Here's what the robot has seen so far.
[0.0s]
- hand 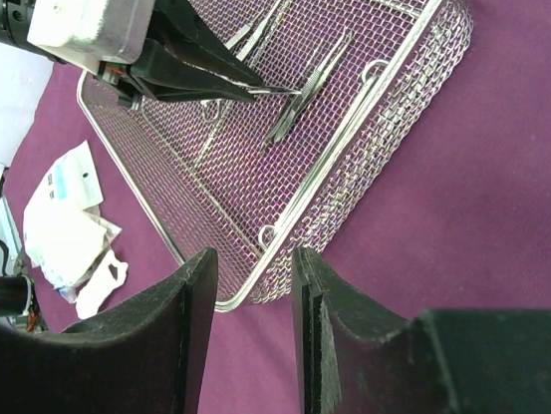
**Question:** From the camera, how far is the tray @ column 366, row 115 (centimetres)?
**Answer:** 20.1 cm

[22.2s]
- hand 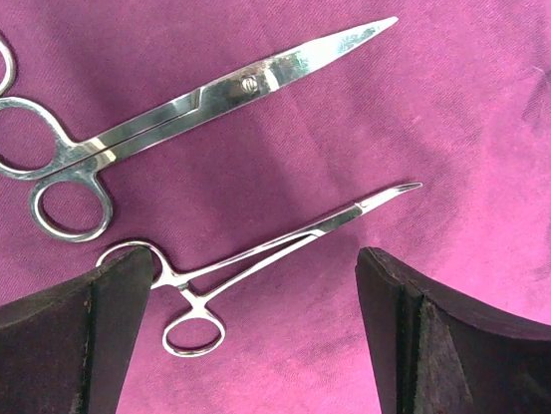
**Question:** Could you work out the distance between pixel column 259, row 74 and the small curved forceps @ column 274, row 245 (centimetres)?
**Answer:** 6.4 cm

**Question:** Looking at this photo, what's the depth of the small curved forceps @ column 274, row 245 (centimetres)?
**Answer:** 15.1 cm

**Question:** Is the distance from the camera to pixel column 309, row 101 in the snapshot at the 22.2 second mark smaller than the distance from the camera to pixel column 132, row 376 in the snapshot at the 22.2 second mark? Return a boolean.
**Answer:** true

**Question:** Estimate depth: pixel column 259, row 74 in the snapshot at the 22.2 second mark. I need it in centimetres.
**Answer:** 12.0 cm

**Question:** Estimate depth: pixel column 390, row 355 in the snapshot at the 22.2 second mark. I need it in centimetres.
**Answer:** 11.0 cm

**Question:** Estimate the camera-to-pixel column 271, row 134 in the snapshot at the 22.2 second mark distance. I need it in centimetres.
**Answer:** 13.1 cm

